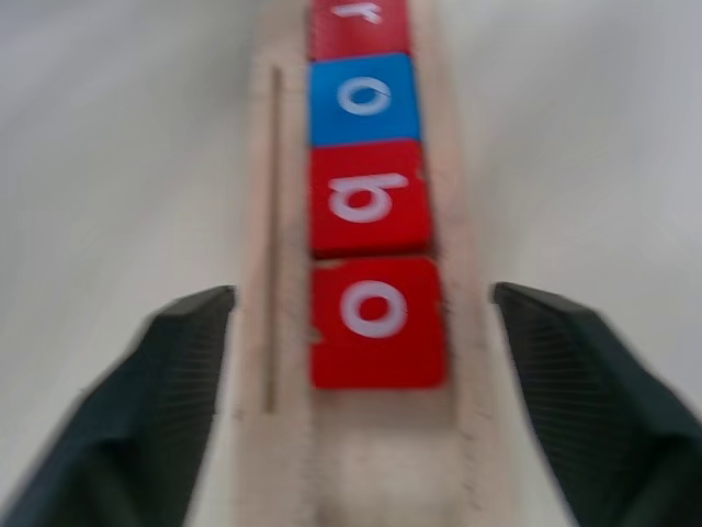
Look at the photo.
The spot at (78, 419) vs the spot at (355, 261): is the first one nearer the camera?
yep
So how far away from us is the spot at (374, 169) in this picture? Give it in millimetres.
107mm
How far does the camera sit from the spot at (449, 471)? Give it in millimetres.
98mm
